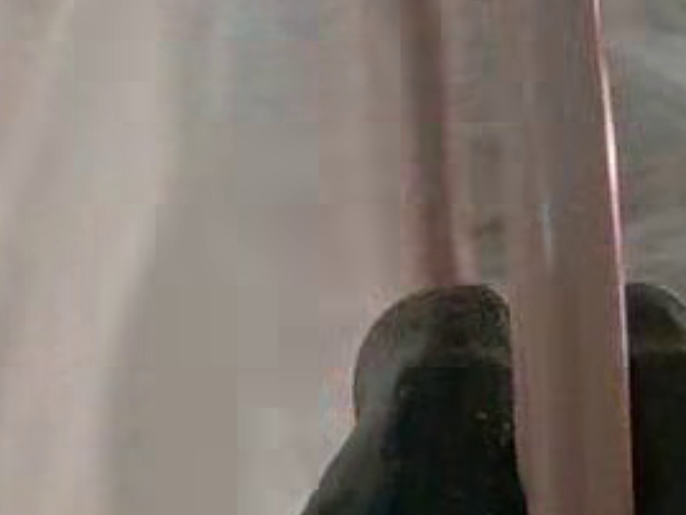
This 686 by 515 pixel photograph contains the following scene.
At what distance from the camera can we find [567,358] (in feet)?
0.192

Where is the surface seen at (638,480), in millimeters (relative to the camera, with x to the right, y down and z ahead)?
(18, 13, 60)

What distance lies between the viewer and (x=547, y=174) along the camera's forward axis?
6.0 centimetres

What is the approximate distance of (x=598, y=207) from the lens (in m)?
0.060

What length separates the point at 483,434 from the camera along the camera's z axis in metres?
0.064

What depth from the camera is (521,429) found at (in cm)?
6.1

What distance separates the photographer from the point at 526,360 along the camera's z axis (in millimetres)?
60

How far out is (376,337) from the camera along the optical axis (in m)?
0.084

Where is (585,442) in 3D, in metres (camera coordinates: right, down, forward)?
(0.014, 0.011, 0.058)

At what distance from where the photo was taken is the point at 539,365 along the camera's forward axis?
59mm

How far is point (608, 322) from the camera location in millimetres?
59
